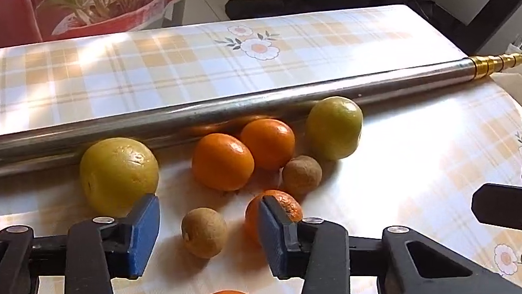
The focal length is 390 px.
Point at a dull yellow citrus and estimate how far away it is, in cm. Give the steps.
Position in the image: (118, 175)
Edge pixels: (86, 198), (149, 148)
Size in the image = sqrt((149 - 86)^2 + (198 - 148)^2) = 80 px
True size ≈ 4.7 cm
Depth = focal length * true size / size in the image = 390 * 4.7 / 80 = 22.9 cm
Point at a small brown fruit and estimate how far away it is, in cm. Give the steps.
Position in the image: (204, 232)
Edge pixels: (181, 234), (227, 234)
Size in the image = 227 - 181 = 46 px
True size ≈ 2.6 cm
Depth = focal length * true size / size in the image = 390 * 2.6 / 46 = 22.0 cm
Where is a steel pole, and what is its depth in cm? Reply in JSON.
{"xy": [4, 147], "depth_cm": 22.4}
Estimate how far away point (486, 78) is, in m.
0.438
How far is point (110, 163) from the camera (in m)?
0.213
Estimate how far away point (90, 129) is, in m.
0.242
